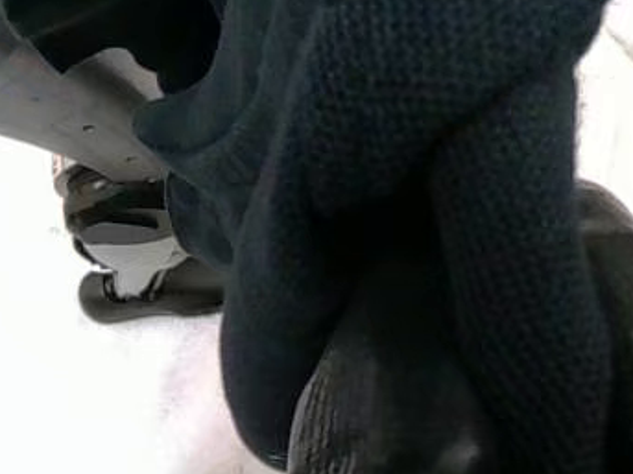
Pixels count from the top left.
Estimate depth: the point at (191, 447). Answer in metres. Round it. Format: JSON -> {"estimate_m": 0.76}
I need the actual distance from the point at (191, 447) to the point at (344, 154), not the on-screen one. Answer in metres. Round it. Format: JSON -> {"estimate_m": 0.74}
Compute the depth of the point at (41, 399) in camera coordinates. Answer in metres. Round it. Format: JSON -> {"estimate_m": 0.79}
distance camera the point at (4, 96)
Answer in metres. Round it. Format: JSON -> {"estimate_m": 0.30}
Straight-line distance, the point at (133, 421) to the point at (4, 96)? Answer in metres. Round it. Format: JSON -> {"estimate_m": 0.54}
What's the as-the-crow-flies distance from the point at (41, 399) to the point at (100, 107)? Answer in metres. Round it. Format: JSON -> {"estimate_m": 0.54}
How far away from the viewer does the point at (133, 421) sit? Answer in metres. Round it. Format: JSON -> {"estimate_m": 0.78}
